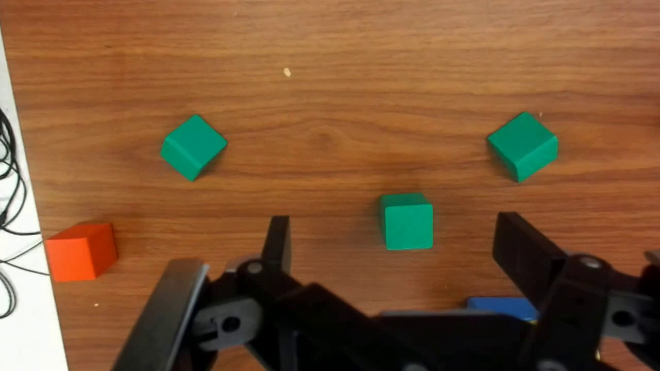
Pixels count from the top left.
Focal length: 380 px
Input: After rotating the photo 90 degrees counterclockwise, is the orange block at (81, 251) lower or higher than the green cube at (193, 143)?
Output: lower
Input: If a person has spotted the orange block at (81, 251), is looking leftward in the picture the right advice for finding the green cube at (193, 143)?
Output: no
